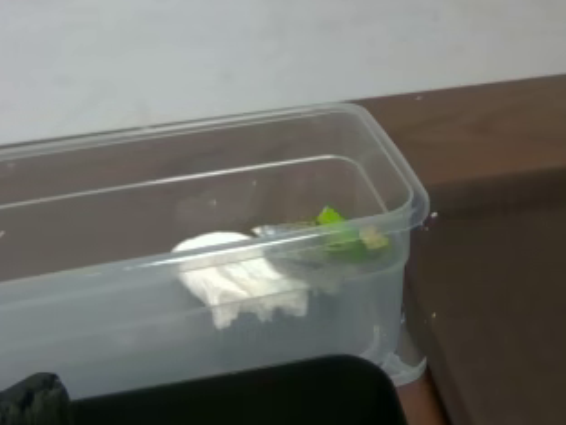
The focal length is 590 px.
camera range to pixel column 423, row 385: 29.8 cm
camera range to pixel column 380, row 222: 25.4 cm
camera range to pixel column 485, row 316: 33.3 cm
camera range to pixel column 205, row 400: 26.7 cm
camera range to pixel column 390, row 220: 25.3 cm
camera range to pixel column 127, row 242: 38.3 cm
